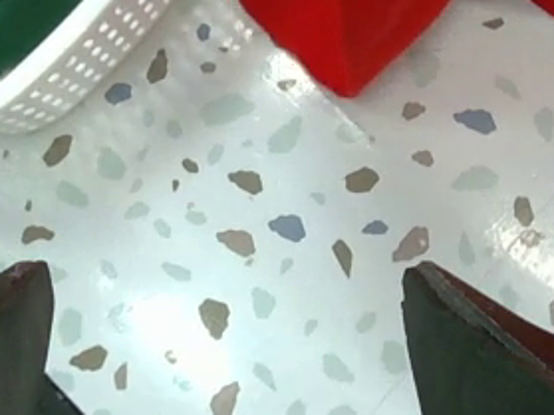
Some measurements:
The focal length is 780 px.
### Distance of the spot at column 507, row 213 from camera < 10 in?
No

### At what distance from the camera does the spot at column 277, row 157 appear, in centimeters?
39.3

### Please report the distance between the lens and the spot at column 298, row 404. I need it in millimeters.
367

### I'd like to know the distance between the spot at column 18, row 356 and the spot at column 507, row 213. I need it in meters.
0.281

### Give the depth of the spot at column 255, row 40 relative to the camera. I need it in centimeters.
40.8

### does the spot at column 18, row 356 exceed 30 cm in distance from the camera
No

